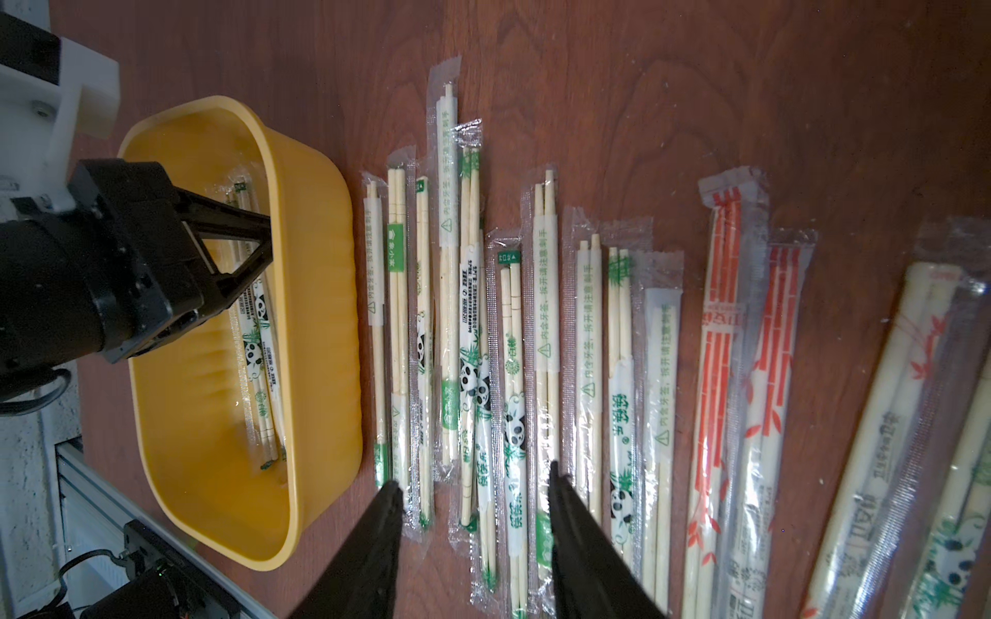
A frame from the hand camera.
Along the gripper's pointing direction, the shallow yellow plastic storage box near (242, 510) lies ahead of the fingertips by 91 mm.
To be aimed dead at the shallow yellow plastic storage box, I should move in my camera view down.
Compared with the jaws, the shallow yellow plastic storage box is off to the left.
